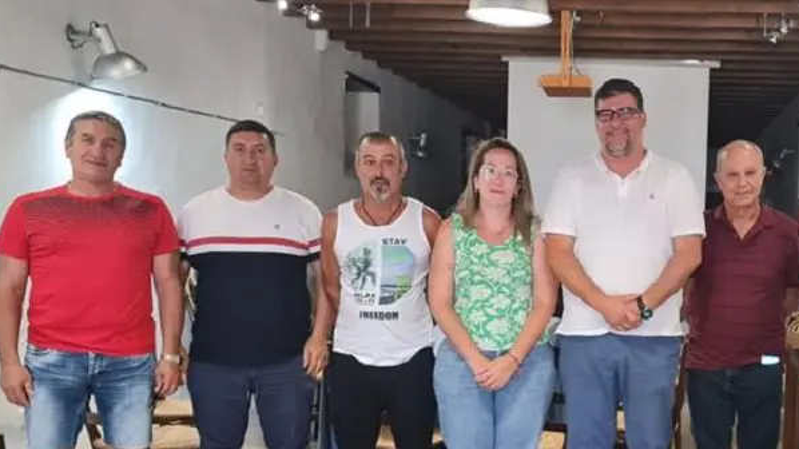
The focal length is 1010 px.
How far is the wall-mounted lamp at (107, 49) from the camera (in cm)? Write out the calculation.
Edges: (69, 23), (122, 79)
True span ≈ 36.9 cm
Span in pixels = √((122 − 69)² + (79 − 23)²) = 77 px
Depth = focal length × true span ÷ span in pixels = 1010 × 36.9 ÷ 77 = 484.0 cm
